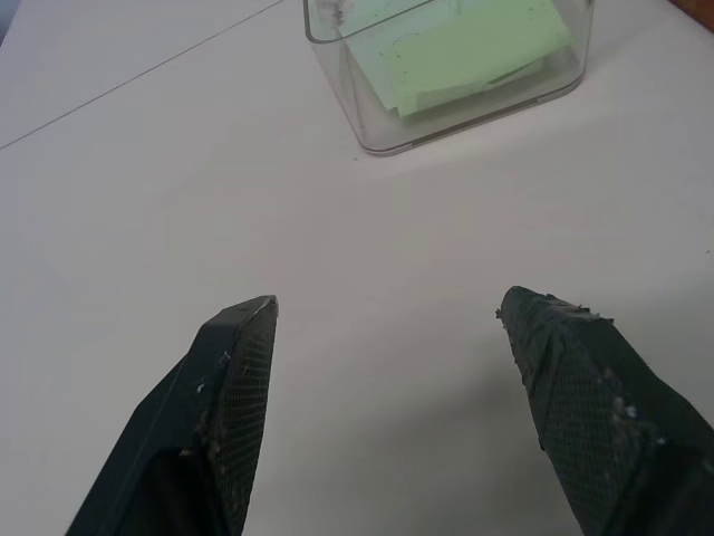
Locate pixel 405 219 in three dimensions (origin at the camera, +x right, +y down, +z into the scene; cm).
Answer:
(1.8, -1.9, 16.5)

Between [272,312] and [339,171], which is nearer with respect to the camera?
[272,312]

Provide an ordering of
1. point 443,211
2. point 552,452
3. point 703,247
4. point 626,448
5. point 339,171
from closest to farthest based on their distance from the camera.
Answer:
point 626,448
point 552,452
point 703,247
point 443,211
point 339,171

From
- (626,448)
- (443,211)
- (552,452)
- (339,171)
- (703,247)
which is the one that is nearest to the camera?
(626,448)

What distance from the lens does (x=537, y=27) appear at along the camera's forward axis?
0.527 feet

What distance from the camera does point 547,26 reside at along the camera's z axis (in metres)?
0.16

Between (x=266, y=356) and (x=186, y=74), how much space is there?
256 millimetres

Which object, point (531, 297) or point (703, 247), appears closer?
point (531, 297)

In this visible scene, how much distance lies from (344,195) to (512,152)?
0.07 metres

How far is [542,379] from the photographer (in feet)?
0.27

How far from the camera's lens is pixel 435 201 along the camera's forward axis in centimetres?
16.5

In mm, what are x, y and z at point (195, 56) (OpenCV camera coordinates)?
(-107, -143, 289)

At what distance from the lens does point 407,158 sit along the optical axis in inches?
7.10

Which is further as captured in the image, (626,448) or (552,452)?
(552,452)

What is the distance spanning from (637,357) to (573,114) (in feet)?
0.41

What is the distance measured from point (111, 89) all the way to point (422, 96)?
0.830ft

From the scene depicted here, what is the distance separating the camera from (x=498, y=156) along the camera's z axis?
0.538 feet

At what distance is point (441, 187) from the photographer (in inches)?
6.58

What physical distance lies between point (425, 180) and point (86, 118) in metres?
0.26

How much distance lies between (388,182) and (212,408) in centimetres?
13.2

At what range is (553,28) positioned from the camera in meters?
0.16

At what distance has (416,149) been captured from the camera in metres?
0.18

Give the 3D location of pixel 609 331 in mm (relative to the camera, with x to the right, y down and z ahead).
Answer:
(42, 10, 72)
